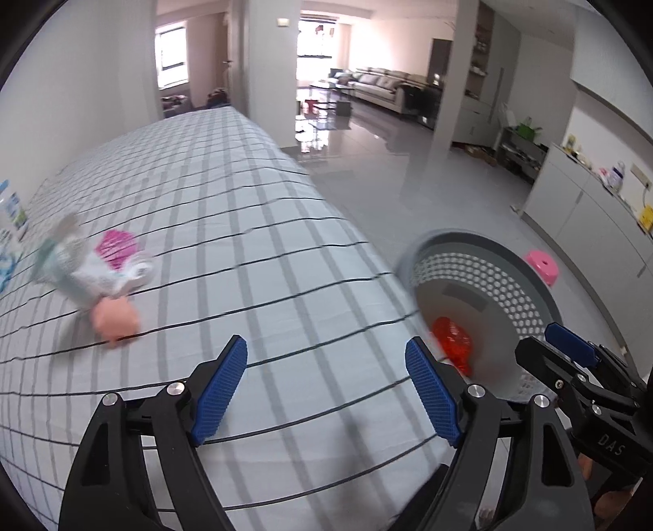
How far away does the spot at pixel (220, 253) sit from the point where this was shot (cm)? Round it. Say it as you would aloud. twenty-three centimetres
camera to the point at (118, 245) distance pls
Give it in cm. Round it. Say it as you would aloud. nineteen centimetres
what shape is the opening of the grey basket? it's round.
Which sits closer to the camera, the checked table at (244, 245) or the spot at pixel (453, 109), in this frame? the checked table at (244, 245)
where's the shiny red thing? it's inside the grey basket.
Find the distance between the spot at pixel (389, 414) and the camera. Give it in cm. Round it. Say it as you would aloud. fourteen centimetres
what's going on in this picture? a gripper with blue pads is held over a big surface with a white and grey checked cover, with a basket, white cabinets and a living area beyond it.
